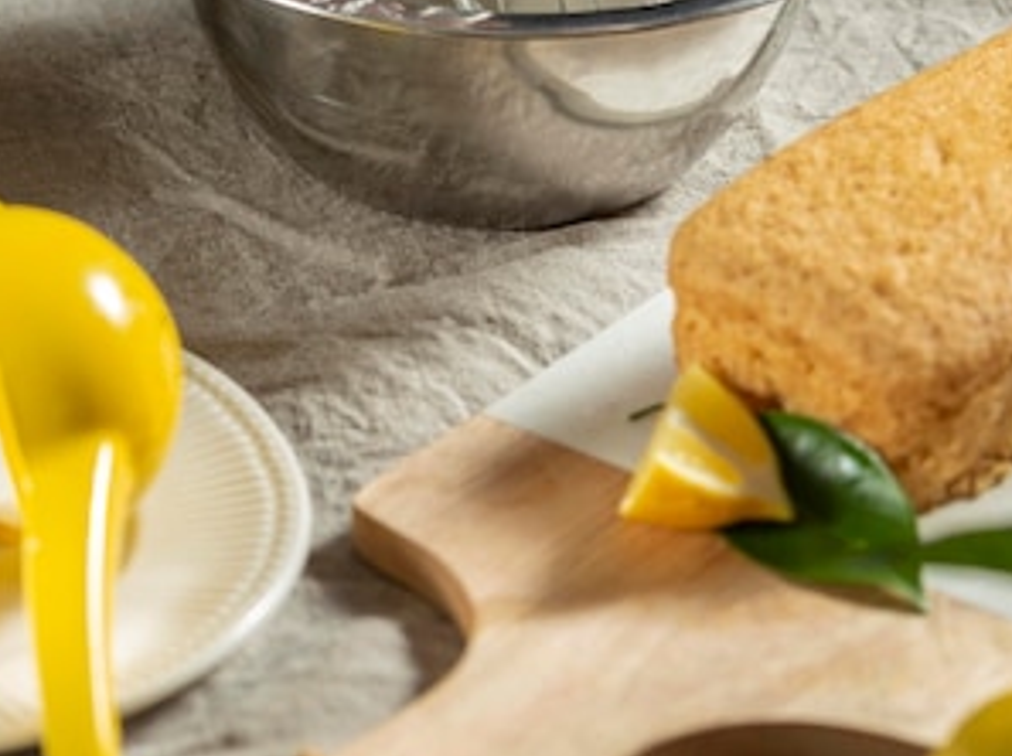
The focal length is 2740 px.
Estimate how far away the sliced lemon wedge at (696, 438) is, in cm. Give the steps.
Endpoints: (619, 506), (792, 506)
True size ≈ 5.5 cm
Size in pixels = 792 - 619 = 173 px
Depth = focal length * true size / size in pixels = 2740 * 5.5 / 173 = 87.1 cm
